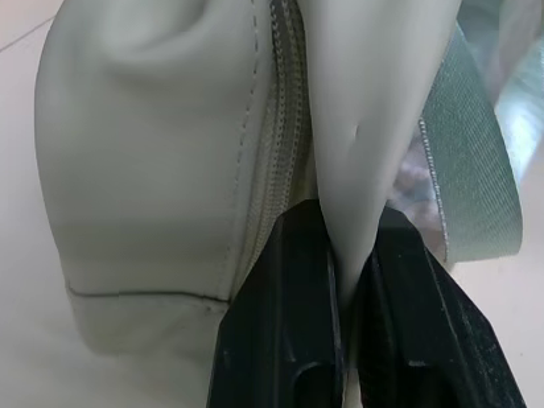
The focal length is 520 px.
whats closer to the camera pixel x=346, y=1 or pixel x=148, y=119 Pixel x=346, y=1.
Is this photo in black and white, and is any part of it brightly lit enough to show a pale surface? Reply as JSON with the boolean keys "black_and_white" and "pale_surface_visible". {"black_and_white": false, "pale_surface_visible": true}
what is distance between the zipper located at x=285, y=60 and pixel x=148, y=119 3.0 cm.
From the camera, how far is the zipper located at x=285, y=60? 8.7 cm.
How far back from the lens is pixel x=248, y=299? 6.6 cm.
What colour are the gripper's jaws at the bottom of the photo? The gripper's jaws are black.
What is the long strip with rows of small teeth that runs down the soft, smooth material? It is a zipper.
